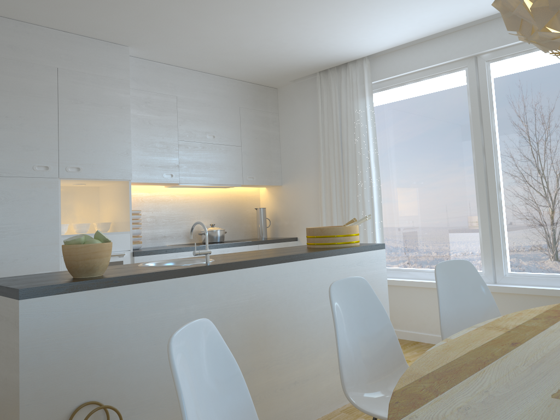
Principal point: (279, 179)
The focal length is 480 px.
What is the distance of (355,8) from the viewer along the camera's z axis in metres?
3.63

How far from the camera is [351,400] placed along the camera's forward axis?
67.6 inches

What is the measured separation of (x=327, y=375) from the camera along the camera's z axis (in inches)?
113

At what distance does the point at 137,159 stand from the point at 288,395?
2547mm

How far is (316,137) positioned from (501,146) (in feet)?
6.35

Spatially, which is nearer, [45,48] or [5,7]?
[5,7]

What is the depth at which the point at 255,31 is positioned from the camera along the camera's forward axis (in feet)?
13.1

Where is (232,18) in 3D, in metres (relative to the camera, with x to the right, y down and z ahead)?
(-0.37, -1.23, 3.69)

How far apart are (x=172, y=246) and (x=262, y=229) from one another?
1.26m

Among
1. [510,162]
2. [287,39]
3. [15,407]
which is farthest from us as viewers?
[287,39]

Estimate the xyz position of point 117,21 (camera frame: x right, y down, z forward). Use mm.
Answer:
(-1223, -1191, 3639)

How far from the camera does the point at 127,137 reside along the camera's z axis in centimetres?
408

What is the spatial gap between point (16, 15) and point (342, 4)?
2343 millimetres

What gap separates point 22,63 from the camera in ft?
11.6

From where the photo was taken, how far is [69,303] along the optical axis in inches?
73.6

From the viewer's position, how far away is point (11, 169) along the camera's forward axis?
3.42 metres

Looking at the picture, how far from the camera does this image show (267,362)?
2556 millimetres

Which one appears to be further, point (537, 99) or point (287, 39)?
point (287, 39)

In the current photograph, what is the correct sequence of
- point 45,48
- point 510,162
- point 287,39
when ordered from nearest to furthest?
point 45,48 < point 510,162 < point 287,39

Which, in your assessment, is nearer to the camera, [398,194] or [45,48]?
[45,48]

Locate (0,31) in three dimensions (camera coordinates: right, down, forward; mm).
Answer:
(-1993, -1055, 3449)

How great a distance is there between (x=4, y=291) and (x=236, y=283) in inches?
40.7

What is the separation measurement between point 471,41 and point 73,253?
3.55 metres
